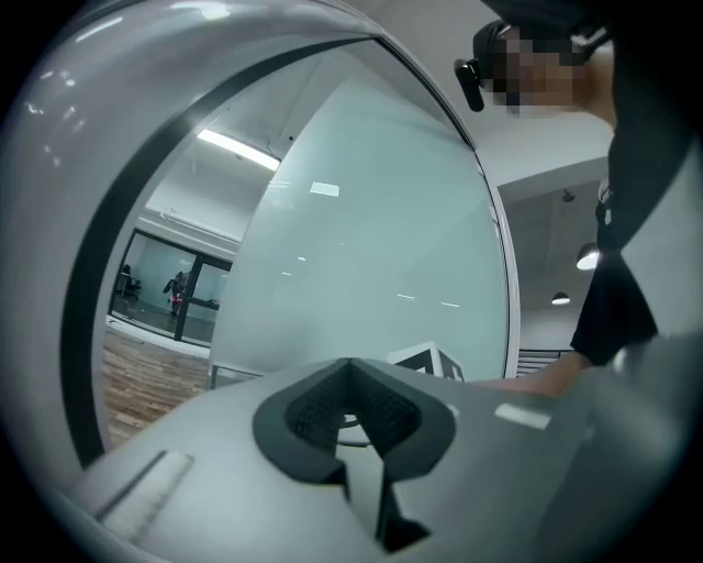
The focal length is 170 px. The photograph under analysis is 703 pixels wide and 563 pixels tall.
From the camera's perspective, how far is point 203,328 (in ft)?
7.488

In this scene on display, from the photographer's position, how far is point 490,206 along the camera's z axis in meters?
0.590

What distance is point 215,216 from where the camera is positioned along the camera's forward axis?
2.132 metres

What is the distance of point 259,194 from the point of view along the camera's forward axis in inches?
101.00

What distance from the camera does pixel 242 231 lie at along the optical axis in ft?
7.856

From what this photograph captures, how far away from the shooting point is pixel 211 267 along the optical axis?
2407mm

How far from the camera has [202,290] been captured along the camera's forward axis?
2308mm

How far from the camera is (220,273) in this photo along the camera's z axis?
2494 millimetres

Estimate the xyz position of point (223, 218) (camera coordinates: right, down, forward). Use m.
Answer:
(-2.047, -1.001, 2.210)

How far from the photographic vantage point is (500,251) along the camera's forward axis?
0.527 metres

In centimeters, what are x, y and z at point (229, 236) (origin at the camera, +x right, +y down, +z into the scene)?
(-178.0, -63.5, 208.4)

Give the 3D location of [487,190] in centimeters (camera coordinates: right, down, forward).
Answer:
(68.2, -44.5, 62.7)
